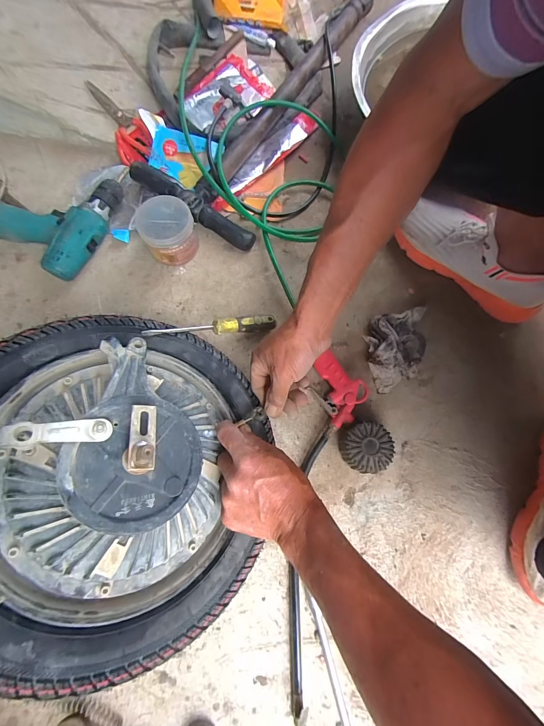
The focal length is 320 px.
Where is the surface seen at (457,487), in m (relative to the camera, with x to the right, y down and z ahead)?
(0.279, 0.188, 0.482)

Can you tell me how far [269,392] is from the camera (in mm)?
392

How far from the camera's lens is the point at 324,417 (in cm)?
47.8

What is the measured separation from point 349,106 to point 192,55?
12.79 inches

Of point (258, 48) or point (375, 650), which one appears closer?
point (375, 650)

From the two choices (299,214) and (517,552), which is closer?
(517,552)

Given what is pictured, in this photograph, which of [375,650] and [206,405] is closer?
[375,650]

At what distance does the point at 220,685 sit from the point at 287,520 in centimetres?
27.0

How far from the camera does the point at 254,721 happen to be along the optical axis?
38.6 cm

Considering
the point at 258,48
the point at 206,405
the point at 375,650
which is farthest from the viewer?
the point at 258,48

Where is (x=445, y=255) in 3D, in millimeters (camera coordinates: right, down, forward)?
(270, -168, 498)

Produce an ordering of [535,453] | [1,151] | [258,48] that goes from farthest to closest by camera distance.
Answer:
[258,48]
[1,151]
[535,453]

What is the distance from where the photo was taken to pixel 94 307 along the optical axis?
0.513 meters

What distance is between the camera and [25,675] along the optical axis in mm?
245

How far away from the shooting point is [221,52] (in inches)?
24.85

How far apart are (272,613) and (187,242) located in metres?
0.537

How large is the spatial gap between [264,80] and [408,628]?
873 mm

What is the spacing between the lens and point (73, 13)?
1.974 ft

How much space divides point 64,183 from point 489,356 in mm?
807

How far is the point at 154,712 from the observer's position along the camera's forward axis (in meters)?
0.386

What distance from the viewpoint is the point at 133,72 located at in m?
0.608

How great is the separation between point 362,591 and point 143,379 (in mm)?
270

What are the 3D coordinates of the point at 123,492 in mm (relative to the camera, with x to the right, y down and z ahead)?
(-133, 115, 285)
